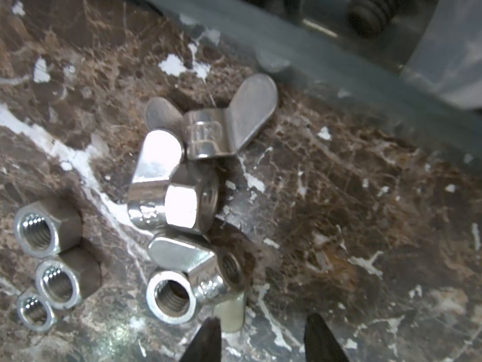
Prompt: How far is it from the fingertips to the hex nut at (192, 189)? Tell me briefly.
Response: About 2.2 inches from the hex nut at (192, 189).

Prompt: Please say distance from gripper finger tip until the marble. Tell me briefly.
Response: My estimate: 3.2 inches.

